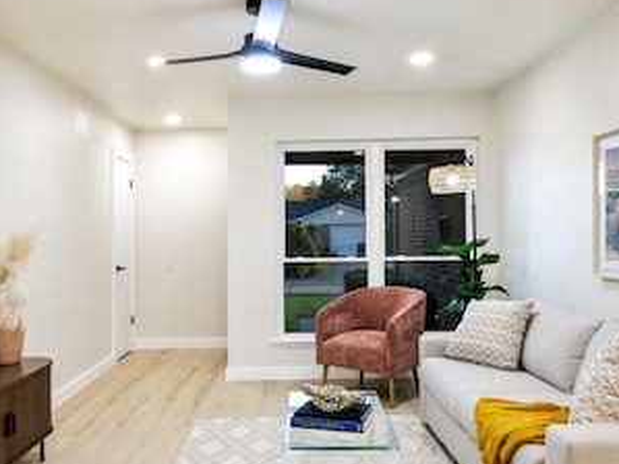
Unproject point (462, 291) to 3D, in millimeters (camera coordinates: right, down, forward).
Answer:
(1205, 467, 4725)

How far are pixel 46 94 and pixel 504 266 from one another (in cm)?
396

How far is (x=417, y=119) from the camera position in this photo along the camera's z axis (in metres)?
5.36

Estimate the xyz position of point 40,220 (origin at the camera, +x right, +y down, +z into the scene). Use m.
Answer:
(-1.95, -0.08, 4.26)

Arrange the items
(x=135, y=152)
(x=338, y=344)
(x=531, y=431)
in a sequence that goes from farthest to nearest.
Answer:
(x=135, y=152)
(x=338, y=344)
(x=531, y=431)

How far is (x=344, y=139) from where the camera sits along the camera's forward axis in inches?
211

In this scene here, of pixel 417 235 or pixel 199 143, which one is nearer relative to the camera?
pixel 417 235

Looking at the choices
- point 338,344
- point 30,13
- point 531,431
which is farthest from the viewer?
point 338,344

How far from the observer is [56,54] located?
160 inches

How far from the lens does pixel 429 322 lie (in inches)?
217

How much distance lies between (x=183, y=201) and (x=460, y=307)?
3532 millimetres

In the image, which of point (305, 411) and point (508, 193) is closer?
point (305, 411)

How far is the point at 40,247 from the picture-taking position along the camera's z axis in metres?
4.24

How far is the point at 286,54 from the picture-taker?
3183 millimetres

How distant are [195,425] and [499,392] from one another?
81.6 inches

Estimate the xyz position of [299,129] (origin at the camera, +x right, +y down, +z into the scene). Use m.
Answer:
(-0.10, -0.91, 5.34)

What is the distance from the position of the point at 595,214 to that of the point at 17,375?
3401 millimetres

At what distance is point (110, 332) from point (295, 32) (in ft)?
12.0

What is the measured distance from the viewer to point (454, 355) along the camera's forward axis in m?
3.93

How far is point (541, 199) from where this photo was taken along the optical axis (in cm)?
442

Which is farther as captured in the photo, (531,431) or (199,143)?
(199,143)

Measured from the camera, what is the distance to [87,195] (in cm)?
525

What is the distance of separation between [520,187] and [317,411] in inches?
113
